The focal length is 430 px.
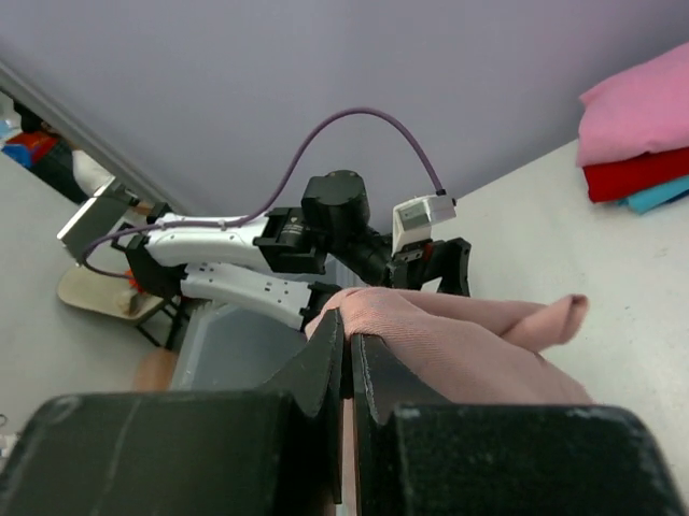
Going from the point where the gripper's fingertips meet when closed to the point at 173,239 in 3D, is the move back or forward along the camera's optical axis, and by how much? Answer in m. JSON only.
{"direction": "forward", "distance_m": 0.419}

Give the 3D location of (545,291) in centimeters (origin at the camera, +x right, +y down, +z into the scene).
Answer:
(28.1, 4.0, 61.7)

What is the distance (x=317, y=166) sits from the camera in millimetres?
847

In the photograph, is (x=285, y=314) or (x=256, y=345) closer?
(x=285, y=314)

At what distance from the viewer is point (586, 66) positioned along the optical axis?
72.0cm

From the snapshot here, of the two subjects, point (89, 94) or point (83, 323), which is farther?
point (83, 323)

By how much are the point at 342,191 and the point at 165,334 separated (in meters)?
2.755

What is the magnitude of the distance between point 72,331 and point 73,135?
1971 millimetres

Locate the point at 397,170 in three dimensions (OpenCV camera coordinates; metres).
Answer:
(0.090, -0.191, 0.859)

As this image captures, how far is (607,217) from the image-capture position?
0.632 metres

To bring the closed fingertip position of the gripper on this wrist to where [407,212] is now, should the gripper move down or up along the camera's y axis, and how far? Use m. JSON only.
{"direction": "up", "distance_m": 0.070}

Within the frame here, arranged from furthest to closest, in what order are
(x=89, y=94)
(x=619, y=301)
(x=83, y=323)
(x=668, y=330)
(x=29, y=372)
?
(x=83, y=323)
(x=29, y=372)
(x=89, y=94)
(x=619, y=301)
(x=668, y=330)

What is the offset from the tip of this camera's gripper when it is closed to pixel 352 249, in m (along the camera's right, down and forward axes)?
(0.001, -0.035, 0.343)

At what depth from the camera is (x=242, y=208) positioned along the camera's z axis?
0.920m

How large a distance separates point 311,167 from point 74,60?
1.419ft

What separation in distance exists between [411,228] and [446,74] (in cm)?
43.5

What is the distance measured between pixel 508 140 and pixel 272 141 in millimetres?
454

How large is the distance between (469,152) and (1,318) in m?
2.341

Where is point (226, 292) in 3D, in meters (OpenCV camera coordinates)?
(-0.194, 0.043, 0.647)

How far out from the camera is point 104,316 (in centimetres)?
253.9

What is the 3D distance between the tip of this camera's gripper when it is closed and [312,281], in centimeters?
81.1

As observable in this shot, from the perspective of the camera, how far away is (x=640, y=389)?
475 mm

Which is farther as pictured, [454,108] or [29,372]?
[29,372]

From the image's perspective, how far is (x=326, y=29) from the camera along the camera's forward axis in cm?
66.9

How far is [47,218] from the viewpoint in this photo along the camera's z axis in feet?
8.122

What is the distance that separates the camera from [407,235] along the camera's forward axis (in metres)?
0.431

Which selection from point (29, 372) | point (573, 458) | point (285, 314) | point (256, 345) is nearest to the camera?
point (573, 458)
